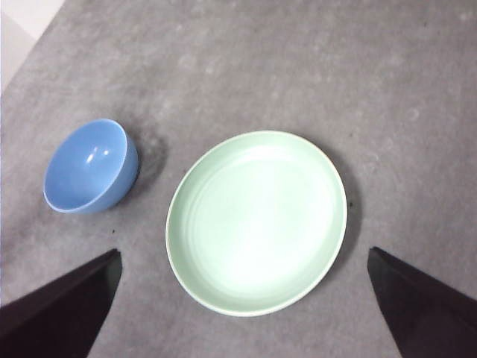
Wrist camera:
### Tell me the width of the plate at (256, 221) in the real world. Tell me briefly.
Something like 19.1 cm.

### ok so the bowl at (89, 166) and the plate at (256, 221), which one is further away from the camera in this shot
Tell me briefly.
The bowl sits farther back.

